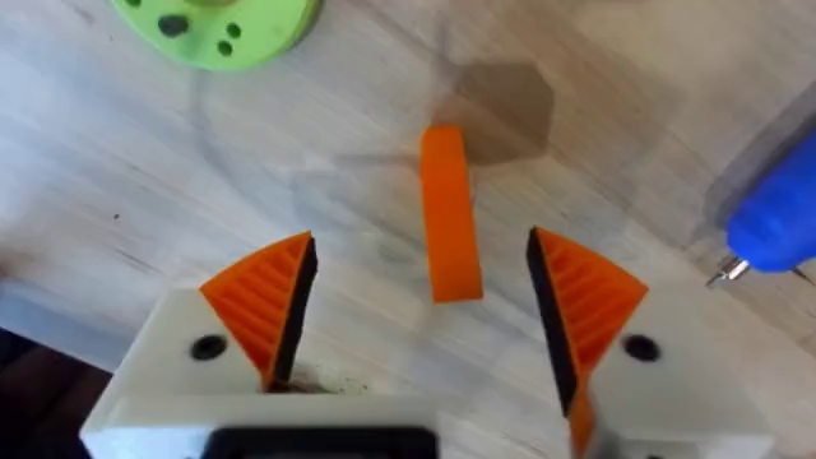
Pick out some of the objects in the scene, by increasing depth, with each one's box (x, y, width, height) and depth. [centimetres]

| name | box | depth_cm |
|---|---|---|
| orange rectangular block | [419, 126, 64, 176] | 17.8 |
| green plastic disc | [113, 0, 206, 70] | 19.4 |
| blue pen | [708, 133, 108, 153] | 22.0 |

